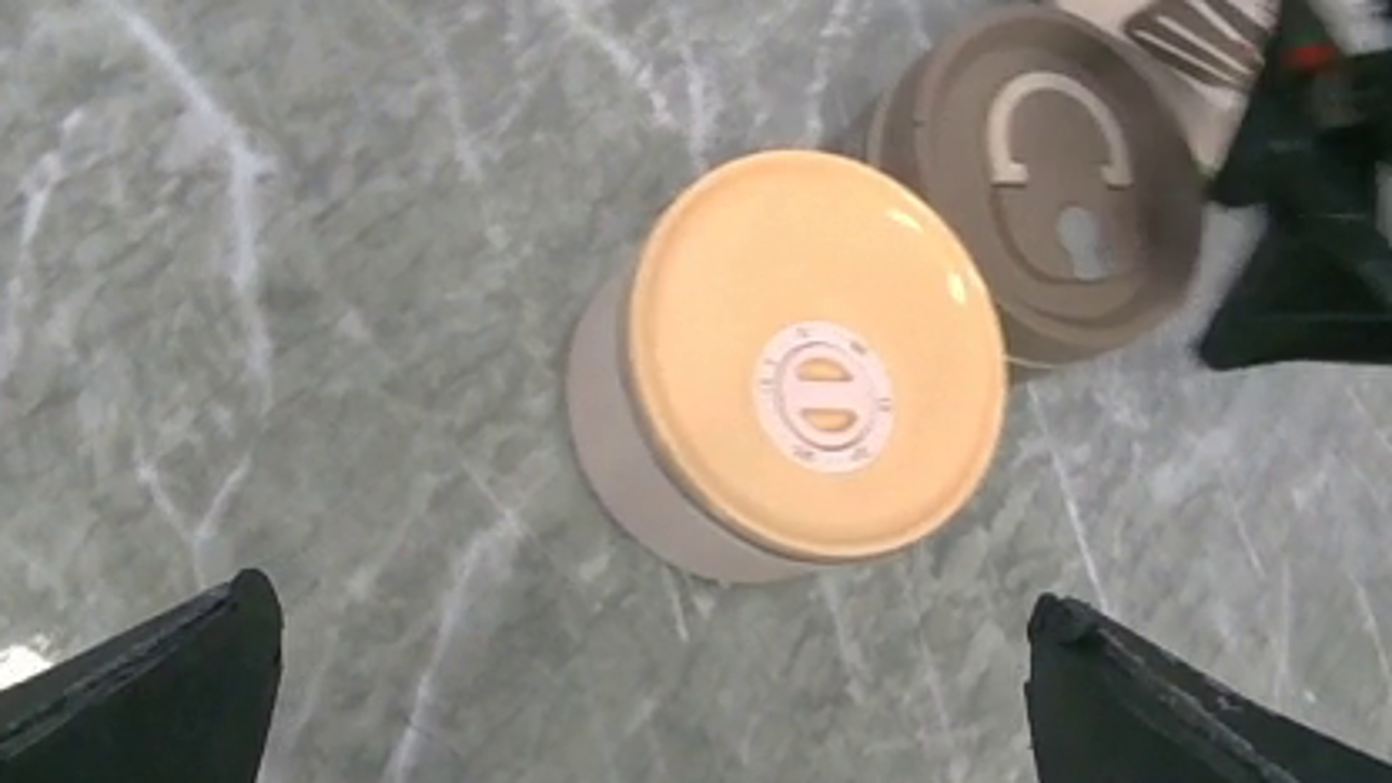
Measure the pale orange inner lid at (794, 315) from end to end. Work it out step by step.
True span ≈ 11.3 cm
Edge pixels: (721, 168), (908, 542)
Span in the image = √((908 - 721)² + (542 - 168)²) = 418 px
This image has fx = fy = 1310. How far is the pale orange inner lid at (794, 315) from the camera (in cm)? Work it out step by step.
Distance = focal length × true span / span in the image = 1310 × 11.3 / 418 = 35.4 cm
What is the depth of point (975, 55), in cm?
41.3
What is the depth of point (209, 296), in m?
0.37
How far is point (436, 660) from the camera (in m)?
0.37
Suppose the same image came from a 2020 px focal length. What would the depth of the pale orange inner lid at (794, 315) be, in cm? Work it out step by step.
Distance = focal length × true span / span in the image = 2020 × 11.3 / 418 = 54.6 cm
